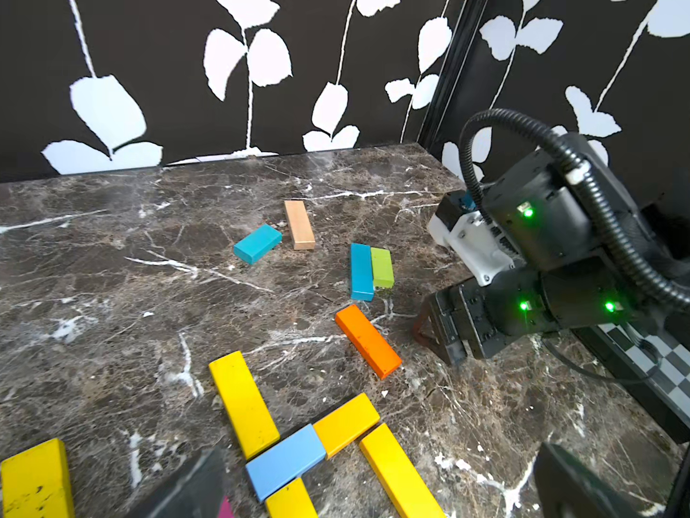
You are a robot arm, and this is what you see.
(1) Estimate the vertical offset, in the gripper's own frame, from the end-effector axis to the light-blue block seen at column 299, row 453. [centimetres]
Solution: Move the gripper 16.2 centimetres down.
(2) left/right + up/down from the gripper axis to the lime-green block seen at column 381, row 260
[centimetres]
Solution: It's 0.9 centimetres right and 10.4 centimetres down in the gripper's frame.
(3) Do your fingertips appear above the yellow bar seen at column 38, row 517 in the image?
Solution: Yes.
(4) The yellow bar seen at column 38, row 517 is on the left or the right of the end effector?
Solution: Hmm, left.
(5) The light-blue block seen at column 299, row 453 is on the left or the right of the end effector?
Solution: Hmm, left.
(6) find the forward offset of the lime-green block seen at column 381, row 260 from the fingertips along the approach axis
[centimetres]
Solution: About 36.7 centimetres.
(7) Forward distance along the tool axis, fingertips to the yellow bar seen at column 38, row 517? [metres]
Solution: Around 0.058 metres to go.
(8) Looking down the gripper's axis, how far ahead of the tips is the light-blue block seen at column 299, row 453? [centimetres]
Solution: Roughly 11.9 centimetres.
